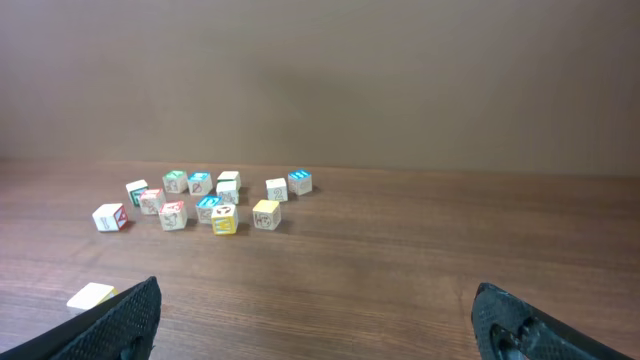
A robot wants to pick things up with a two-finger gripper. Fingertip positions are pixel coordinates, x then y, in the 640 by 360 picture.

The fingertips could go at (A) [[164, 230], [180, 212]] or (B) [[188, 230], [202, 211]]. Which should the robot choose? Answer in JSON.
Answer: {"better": "A", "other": "misses"}

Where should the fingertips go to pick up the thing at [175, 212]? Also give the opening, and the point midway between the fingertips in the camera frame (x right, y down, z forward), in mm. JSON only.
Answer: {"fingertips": [[165, 232], [188, 209]], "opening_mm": 62, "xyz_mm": [-204, 61, 475]}

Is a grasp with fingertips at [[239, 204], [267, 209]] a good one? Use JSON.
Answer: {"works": false, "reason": "misses"}

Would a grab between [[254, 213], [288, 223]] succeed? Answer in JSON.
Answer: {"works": true}

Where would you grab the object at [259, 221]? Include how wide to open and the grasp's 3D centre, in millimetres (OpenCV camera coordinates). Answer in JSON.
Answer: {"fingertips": [[244, 227], [291, 213]], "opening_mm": 71, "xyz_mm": [-69, 59, 464]}

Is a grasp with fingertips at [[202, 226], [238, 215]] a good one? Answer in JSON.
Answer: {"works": true}

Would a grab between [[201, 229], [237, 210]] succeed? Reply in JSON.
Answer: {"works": true}

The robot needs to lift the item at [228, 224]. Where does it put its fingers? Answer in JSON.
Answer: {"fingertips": [[199, 229], [238, 209]]}

